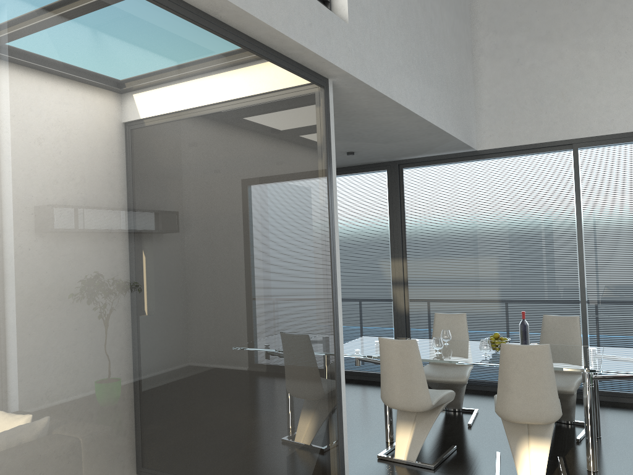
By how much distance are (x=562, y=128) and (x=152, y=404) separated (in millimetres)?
5237

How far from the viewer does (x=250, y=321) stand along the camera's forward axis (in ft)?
8.36

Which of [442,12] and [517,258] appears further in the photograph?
[517,258]

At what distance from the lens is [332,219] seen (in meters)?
3.32

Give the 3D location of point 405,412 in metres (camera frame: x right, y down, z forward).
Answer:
(0.72, 1.42, 4.44)

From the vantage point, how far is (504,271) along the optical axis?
19.9 feet

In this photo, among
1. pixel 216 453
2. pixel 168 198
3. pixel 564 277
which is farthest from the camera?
pixel 564 277

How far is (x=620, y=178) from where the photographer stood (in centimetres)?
551

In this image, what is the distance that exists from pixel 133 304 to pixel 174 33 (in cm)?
109

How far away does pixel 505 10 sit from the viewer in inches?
238

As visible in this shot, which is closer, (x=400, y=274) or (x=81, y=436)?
(x=81, y=436)

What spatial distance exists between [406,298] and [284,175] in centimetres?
410

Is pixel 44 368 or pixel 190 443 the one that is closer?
pixel 44 368

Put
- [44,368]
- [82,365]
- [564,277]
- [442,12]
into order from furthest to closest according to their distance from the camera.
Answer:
[564,277], [442,12], [82,365], [44,368]

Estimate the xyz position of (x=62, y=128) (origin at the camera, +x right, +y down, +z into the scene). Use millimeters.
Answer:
(-803, -344, 1730)

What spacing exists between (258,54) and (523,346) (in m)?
2.55

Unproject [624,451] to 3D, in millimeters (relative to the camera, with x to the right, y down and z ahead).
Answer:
(2377, 1656, 4237)

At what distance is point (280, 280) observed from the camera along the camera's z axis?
9.15 feet

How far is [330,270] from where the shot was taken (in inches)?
129

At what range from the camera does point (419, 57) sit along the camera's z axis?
4.48 meters

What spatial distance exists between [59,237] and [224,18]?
1272 millimetres

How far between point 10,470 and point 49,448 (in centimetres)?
12

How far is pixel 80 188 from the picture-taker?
70.0 inches
